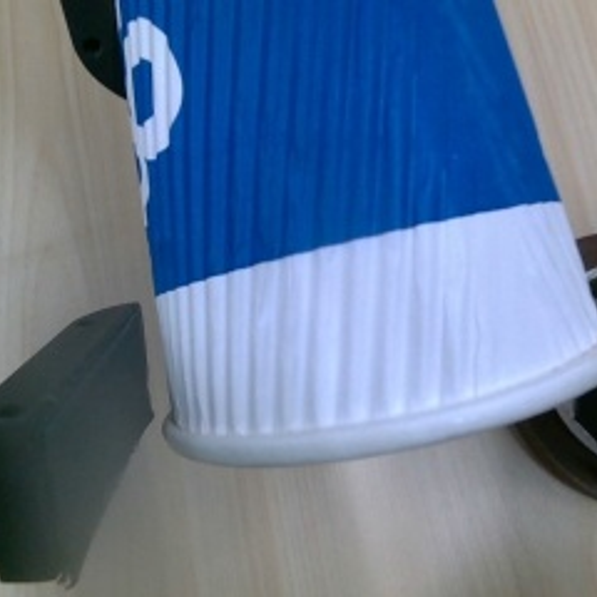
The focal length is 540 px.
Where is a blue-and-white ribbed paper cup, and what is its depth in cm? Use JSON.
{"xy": [381, 324], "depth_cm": 6.7}
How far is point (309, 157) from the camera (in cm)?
6.9
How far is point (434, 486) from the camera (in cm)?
19.8
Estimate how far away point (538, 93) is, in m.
0.240
